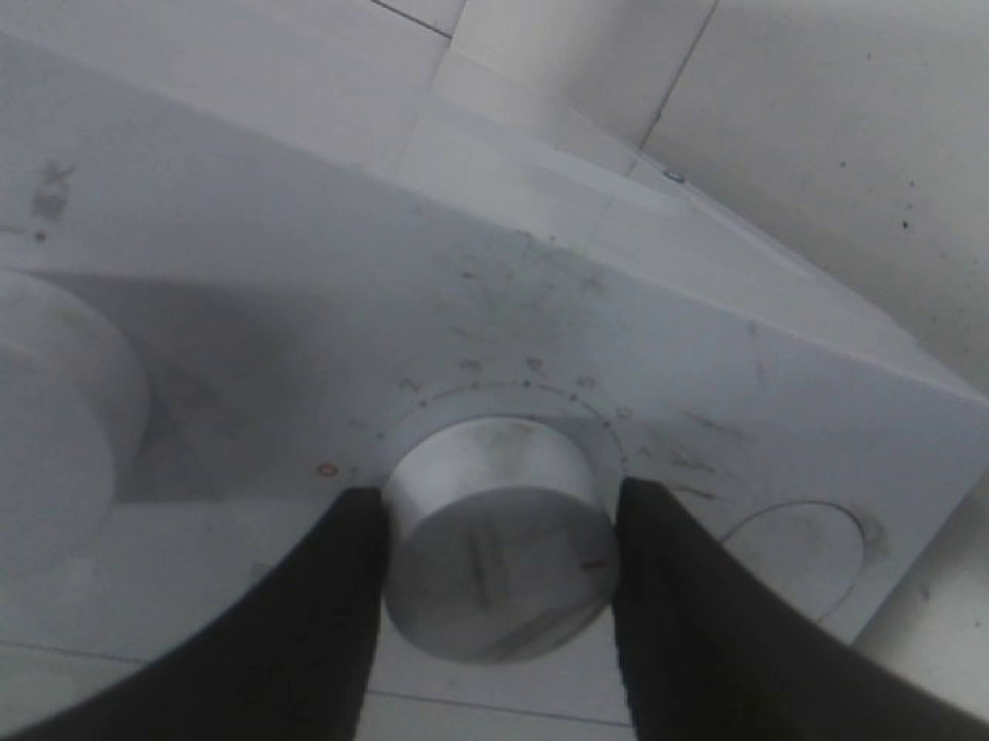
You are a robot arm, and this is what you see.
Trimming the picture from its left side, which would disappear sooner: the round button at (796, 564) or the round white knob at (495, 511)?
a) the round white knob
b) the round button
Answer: a
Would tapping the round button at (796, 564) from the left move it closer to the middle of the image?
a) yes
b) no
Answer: b
